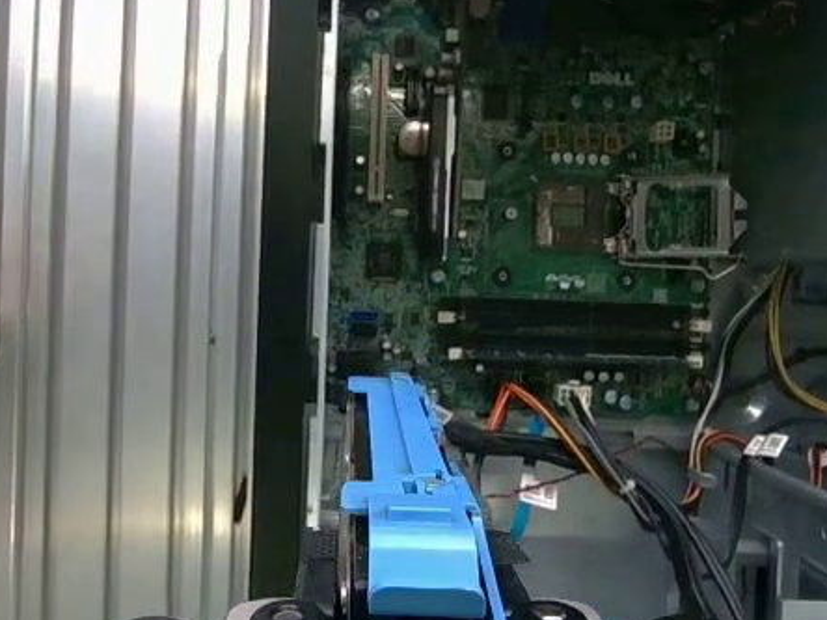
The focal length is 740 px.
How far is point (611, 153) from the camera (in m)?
0.439
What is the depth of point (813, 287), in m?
0.449
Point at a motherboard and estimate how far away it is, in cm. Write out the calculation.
Location: (537, 209)
Opposite edges: (528, 382), (541, 47)
Span in pixels = √((541 - 528)² + (382 - 47)²) = 335 px
True span ≈ 19.9 cm
Distance from the camera = focal length · true span / span in pixels = 740 · 19.9 / 335 = 44.0 cm
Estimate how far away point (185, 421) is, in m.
0.461
